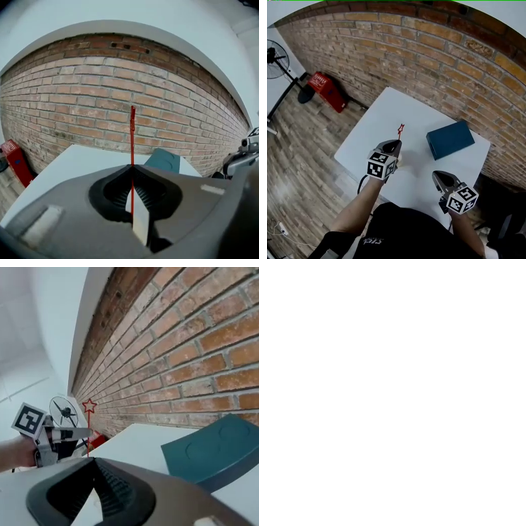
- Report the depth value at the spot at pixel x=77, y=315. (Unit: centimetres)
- About 41.2 cm
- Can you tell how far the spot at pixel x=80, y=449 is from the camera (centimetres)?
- About 233.2 cm
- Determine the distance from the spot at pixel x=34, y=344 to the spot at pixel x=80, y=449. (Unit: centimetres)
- About 315.6 cm
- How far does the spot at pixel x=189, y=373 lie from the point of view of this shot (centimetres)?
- About 35.3 cm
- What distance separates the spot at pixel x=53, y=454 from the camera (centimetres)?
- About 16.8 cm
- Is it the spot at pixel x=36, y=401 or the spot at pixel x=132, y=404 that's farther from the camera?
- The spot at pixel x=36, y=401
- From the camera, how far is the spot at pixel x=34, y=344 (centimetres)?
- About 194.2 cm
